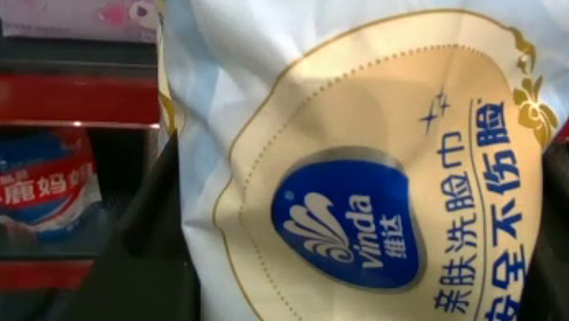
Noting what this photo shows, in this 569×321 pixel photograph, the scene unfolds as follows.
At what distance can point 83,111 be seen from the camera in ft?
1.263

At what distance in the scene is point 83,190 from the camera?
2.326 feet

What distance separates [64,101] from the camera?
1.240 ft

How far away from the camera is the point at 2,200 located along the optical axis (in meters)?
0.664

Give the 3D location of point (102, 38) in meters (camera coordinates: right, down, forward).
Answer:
(-0.127, -0.085, 0.371)

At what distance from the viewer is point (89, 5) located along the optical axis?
0.341m

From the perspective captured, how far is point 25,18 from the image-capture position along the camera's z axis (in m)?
0.354

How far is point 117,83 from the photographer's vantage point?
0.372m

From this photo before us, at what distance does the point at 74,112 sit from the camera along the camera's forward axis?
1.262ft

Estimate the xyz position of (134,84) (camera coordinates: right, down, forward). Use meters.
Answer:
(-0.105, -0.053, 0.373)

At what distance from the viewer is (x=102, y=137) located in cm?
76.9
